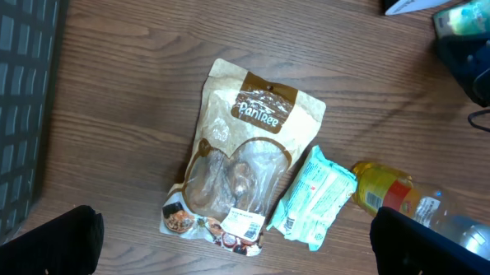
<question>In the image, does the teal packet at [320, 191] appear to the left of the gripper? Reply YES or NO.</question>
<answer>NO</answer>
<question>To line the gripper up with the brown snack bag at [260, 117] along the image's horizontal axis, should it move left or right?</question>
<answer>right</answer>
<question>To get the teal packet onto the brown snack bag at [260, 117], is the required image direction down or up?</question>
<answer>up</answer>
